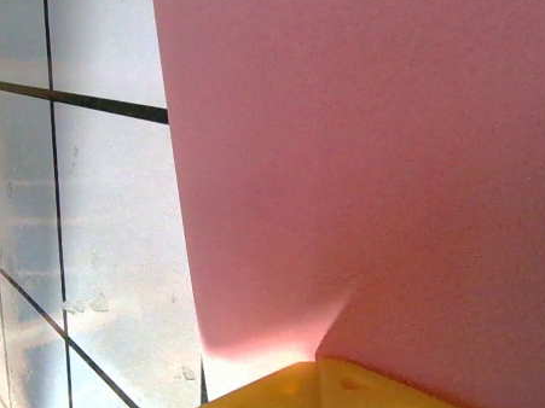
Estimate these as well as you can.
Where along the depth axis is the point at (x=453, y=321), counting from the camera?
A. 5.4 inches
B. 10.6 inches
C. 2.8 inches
C.
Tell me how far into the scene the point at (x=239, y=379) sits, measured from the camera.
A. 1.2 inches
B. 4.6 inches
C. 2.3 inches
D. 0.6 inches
B.
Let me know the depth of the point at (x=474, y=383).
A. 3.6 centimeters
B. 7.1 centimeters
B.
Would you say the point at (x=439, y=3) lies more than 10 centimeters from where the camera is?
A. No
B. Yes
A.
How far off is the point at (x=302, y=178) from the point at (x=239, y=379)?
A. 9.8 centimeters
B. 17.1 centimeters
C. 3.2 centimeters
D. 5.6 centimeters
D.
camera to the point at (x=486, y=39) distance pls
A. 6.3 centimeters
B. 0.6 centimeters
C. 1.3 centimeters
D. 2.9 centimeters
A.
